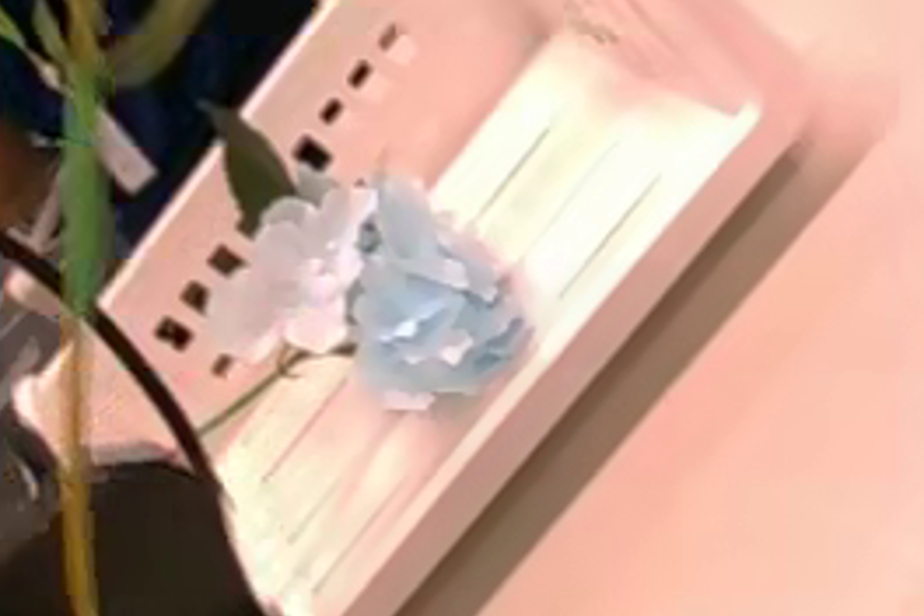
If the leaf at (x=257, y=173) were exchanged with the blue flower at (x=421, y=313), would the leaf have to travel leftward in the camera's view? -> no
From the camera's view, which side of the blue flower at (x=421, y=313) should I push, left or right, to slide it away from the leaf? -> left
